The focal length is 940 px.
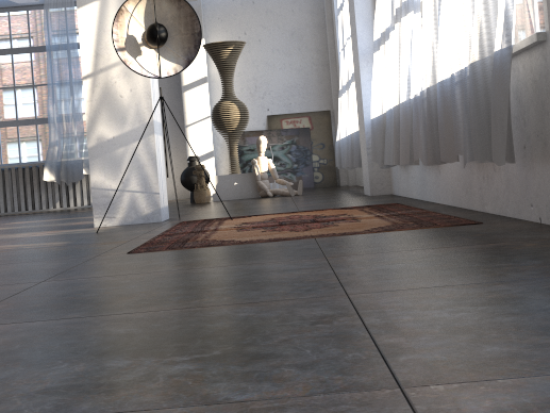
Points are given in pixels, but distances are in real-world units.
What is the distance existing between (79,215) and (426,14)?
7.00m

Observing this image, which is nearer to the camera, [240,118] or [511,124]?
[511,124]

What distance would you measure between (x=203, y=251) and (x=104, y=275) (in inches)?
32.4

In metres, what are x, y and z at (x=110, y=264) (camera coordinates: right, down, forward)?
(-0.73, 0.26, 4.21)

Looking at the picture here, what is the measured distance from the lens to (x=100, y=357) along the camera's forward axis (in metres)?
1.95

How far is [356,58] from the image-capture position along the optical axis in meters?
10.4

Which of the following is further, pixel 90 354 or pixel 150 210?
pixel 150 210

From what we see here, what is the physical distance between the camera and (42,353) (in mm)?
2051

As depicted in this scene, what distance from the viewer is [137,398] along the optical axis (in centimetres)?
155

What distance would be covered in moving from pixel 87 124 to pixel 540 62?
16.0ft

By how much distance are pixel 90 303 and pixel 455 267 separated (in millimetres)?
1130

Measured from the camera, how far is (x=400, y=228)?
4854 millimetres

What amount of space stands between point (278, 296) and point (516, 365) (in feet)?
3.84

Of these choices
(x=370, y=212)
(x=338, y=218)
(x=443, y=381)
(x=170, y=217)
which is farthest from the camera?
(x=170, y=217)

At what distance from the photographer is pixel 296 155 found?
55.4 feet

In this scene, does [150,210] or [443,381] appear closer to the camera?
[443,381]

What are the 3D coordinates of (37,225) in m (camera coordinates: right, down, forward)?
(-2.50, 0.19, 9.99)

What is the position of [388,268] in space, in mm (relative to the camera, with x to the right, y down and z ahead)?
(374, 203, 3100)

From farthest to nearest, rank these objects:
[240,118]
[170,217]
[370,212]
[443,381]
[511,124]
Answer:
1. [240,118]
2. [170,217]
3. [370,212]
4. [511,124]
5. [443,381]

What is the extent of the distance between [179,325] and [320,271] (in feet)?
3.20

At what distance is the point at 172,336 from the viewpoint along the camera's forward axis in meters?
2.12

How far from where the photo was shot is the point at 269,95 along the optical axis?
17.0 metres

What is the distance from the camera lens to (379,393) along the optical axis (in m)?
1.44
